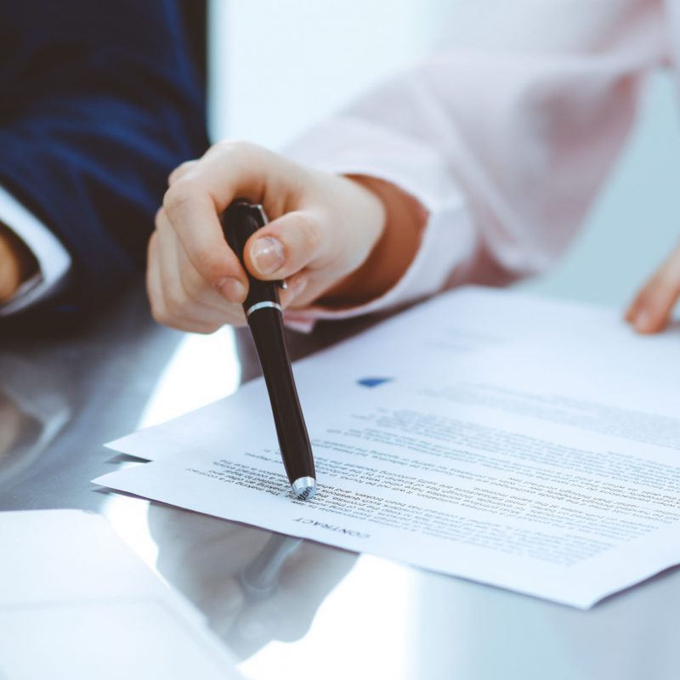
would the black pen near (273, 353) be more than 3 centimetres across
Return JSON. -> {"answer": false}
